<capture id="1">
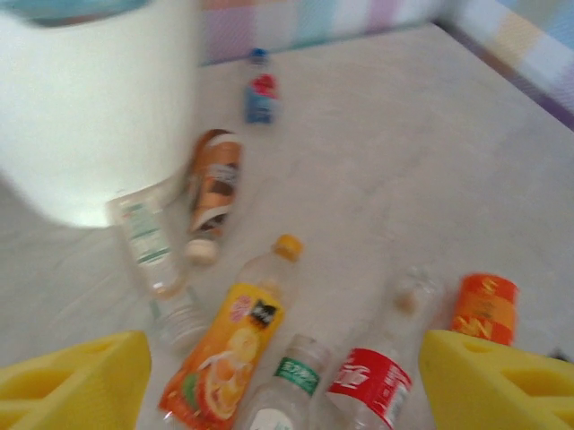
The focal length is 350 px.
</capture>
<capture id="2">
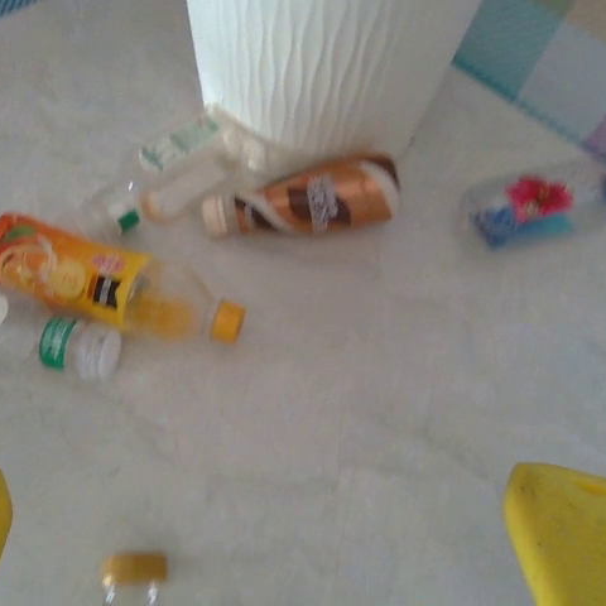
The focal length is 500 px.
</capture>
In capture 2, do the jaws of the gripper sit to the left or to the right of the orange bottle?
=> right
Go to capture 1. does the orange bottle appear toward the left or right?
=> right
